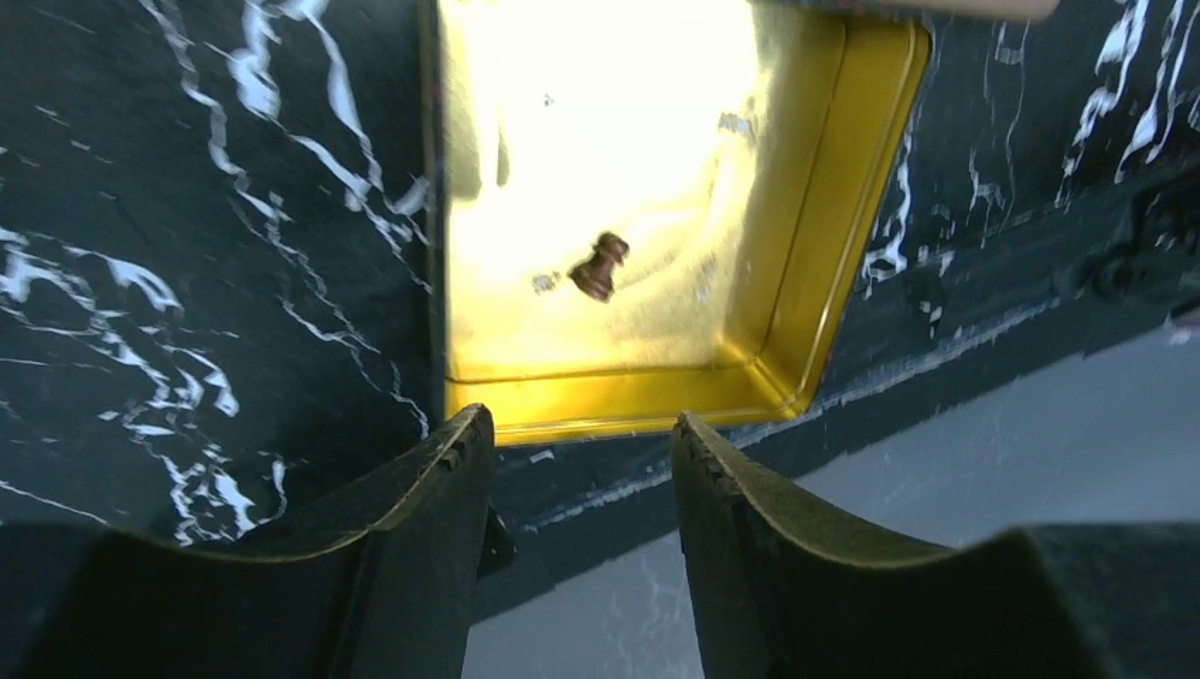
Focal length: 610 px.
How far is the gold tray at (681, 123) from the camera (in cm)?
24.3
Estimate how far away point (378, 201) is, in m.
0.24
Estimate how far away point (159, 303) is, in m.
0.23
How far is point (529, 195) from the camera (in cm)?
24.9
